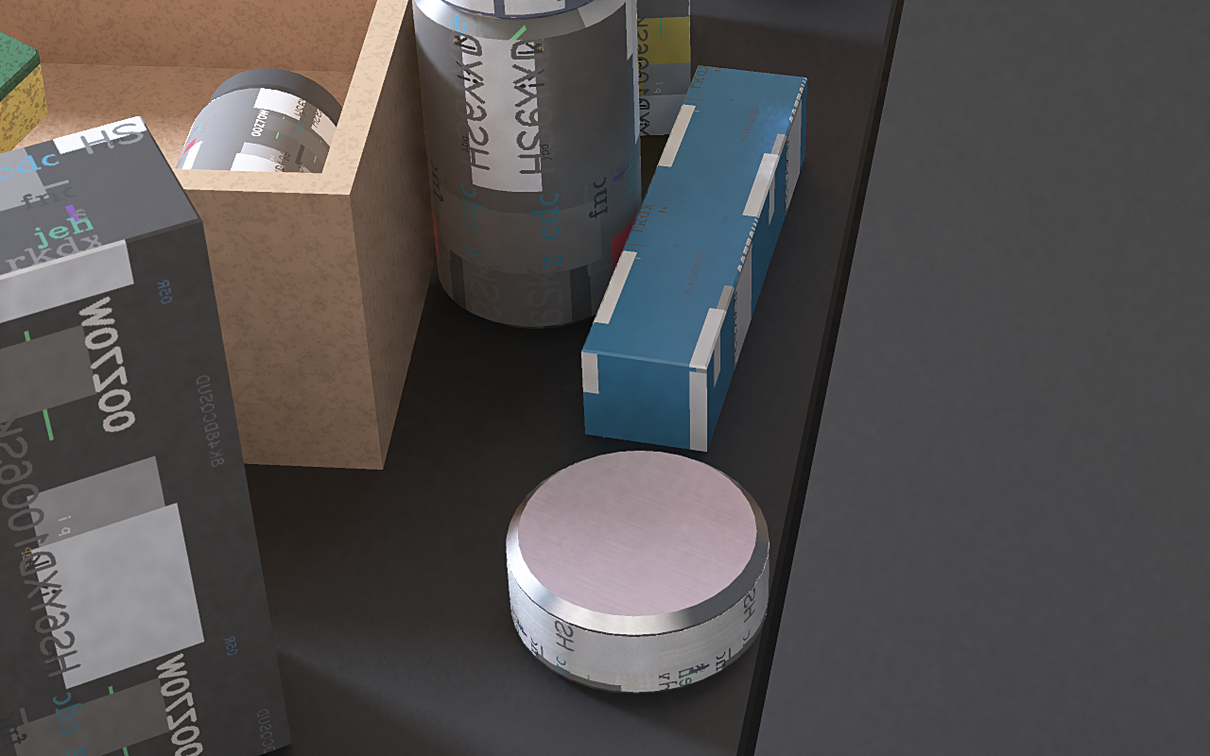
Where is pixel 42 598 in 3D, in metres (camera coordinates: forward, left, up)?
(0.691, 0.159, -0.062)

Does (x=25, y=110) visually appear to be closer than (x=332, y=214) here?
No

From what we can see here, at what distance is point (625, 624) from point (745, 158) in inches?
9.60

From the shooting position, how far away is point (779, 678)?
172.6 centimetres

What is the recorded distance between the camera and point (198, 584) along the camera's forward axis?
713 millimetres

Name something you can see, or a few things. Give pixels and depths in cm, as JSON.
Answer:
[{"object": "can", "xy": [638, 572], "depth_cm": 77.5}]

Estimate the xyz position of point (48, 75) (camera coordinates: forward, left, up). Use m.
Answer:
(1.066, 0.242, 0.132)

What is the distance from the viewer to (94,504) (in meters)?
0.679

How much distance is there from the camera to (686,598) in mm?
766

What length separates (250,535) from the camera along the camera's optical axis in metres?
0.711

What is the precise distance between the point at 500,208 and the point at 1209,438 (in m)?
1.145

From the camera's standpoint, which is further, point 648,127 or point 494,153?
point 648,127

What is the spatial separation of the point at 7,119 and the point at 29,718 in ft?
0.958

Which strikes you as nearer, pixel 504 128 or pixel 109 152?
pixel 109 152

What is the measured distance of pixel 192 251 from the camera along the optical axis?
64.3cm

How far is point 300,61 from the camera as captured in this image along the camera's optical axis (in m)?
1.060

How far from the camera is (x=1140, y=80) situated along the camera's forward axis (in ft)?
7.504

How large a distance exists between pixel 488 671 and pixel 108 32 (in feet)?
1.322
